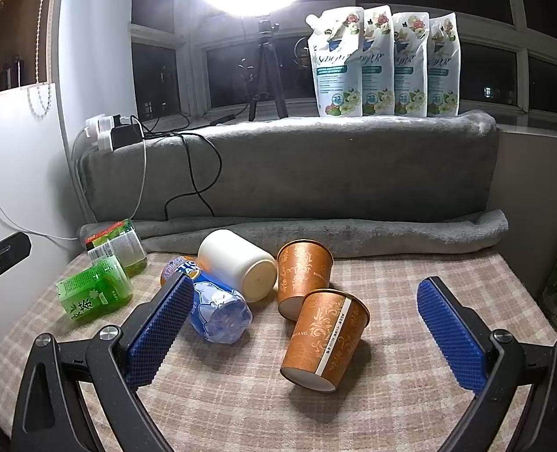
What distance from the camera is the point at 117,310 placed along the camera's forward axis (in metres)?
0.342

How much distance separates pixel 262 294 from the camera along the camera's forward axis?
342mm

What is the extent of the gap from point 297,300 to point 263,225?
17.1 centimetres

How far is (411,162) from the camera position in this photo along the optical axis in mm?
368

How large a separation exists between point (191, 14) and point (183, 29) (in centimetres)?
7.9

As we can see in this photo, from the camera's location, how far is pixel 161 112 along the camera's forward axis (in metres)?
1.005

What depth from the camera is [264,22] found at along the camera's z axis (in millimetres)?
405

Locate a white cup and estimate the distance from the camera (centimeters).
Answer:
(236, 265), 31.9 centimeters

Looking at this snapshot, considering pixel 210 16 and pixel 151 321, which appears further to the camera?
pixel 210 16

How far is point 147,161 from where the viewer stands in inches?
17.65

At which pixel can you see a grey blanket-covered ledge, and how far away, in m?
(302, 173), 0.409 m

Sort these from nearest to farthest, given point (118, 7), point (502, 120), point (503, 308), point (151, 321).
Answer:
point (151, 321) → point (503, 308) → point (118, 7) → point (502, 120)

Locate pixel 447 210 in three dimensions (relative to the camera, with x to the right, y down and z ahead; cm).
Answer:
(28.4, -2.0, 39.2)

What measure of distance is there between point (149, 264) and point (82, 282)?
0.147 m

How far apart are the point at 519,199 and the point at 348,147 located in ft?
1.140

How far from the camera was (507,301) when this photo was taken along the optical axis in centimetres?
24.6

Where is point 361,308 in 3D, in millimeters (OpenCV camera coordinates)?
(77, 81, 243)

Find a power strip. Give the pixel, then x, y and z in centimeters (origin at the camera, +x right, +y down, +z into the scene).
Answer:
(112, 131), at (-33.8, -17.8, 44.5)

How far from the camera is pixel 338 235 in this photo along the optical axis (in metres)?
0.399

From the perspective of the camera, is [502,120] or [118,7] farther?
[502,120]
